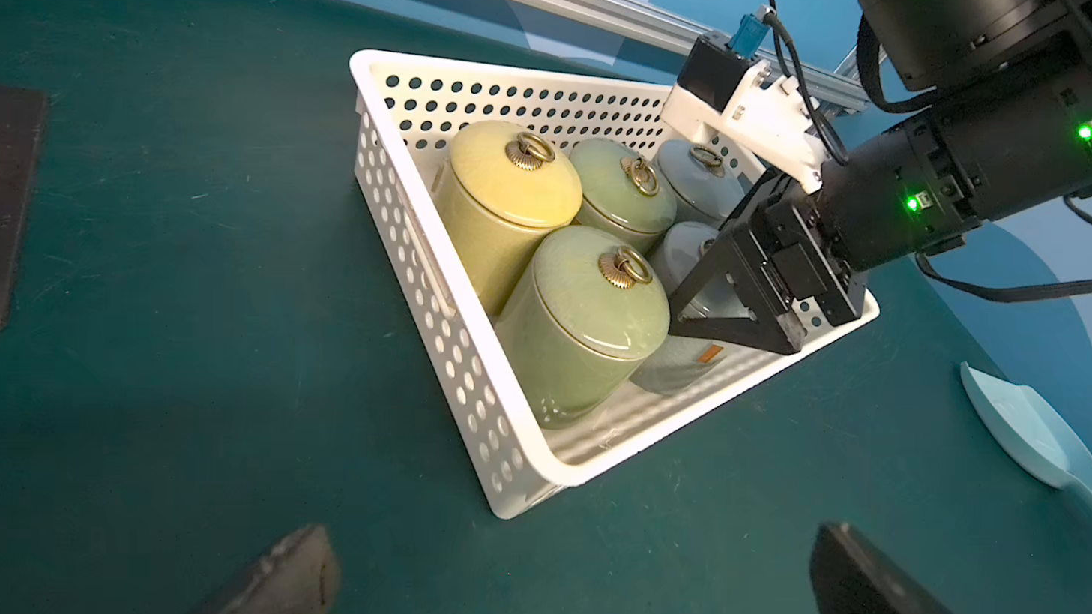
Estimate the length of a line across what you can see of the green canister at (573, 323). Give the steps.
True span ~ 7.0 cm
Edges: (523, 273), (628, 378)
Apparent span = sqrt((628 - 523)**2 + (378 - 273)**2) = 148 px
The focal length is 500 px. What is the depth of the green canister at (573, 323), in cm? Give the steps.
Distance from the camera = focal length * true span / apparent span = 500 * 7.0 / 148 = 23.6 cm
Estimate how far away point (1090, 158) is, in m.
0.179
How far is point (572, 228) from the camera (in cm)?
26.5
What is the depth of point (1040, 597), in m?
0.398
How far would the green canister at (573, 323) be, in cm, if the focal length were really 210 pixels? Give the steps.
Distance from the camera = focal length * true span / apparent span = 210 * 7.0 / 148 = 9.9 cm
